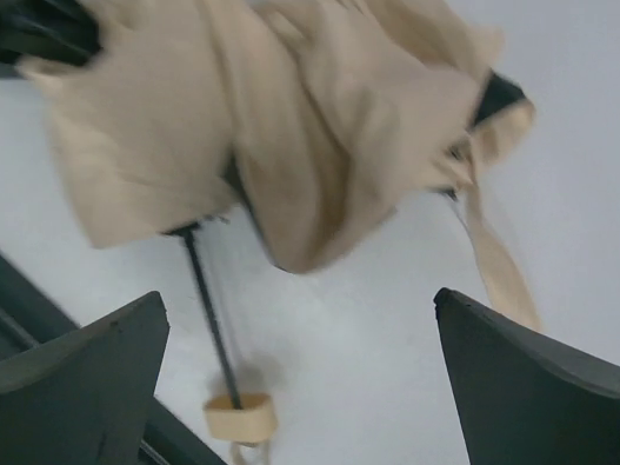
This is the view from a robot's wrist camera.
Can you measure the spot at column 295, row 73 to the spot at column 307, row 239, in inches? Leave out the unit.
3.7

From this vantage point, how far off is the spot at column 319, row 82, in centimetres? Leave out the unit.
21.5

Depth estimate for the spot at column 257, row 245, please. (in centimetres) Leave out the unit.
32.3

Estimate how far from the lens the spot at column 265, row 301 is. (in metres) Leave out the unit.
0.327

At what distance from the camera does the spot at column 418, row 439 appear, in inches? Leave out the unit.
14.1

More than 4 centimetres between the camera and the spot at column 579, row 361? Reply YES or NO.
YES

